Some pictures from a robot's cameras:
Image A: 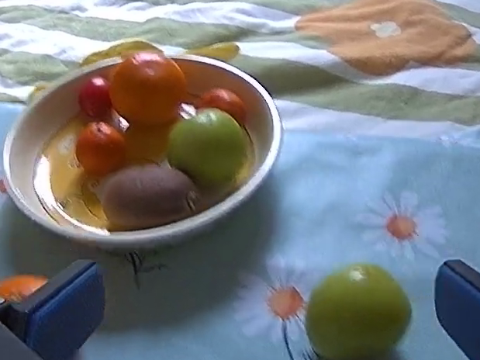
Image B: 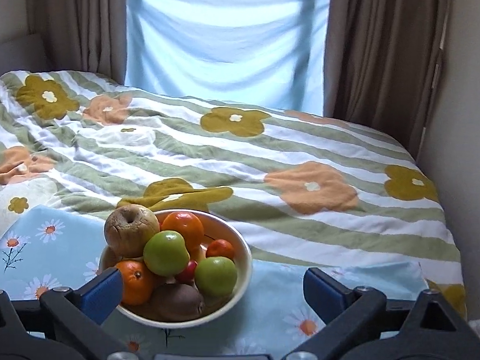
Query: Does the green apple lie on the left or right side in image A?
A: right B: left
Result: A
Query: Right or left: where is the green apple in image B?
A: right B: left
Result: B
